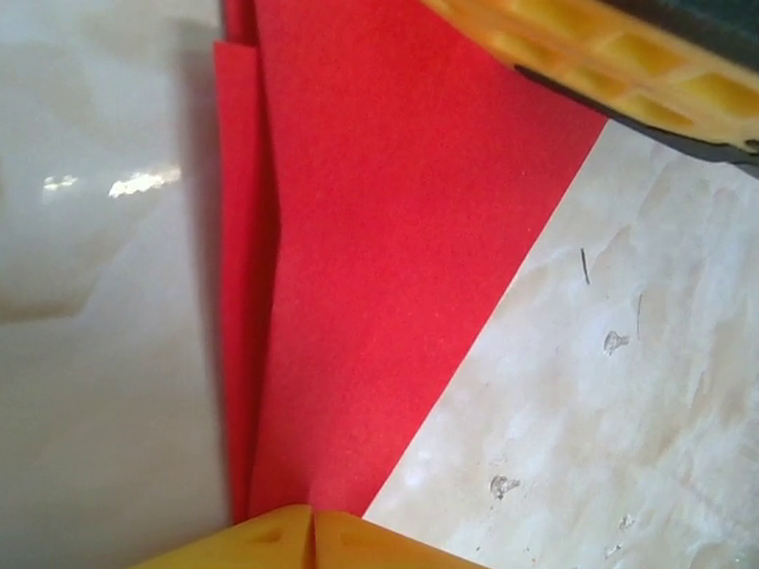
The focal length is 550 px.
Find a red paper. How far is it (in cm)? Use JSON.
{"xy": [249, 234], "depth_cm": 7.6}
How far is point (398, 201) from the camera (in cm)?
9.0
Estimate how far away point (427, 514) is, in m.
0.11
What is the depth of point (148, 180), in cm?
6.7
